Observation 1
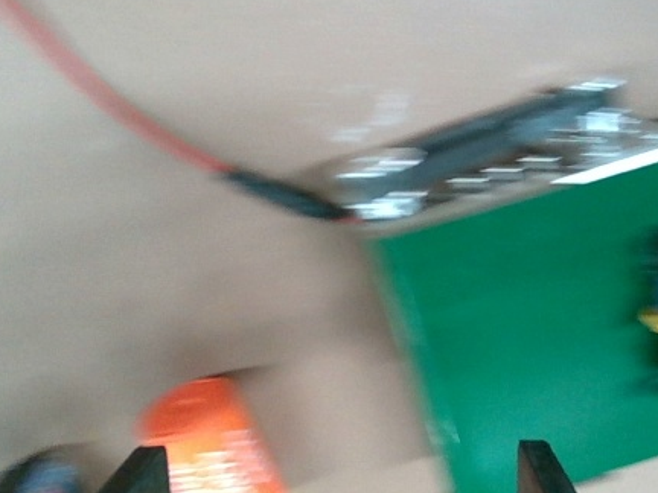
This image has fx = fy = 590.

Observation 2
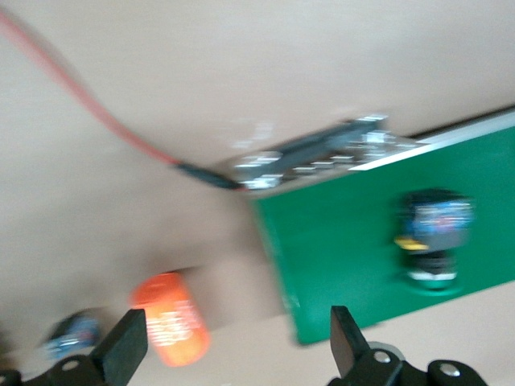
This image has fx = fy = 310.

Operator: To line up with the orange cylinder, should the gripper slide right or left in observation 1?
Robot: left
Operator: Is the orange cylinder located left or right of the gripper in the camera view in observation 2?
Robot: left
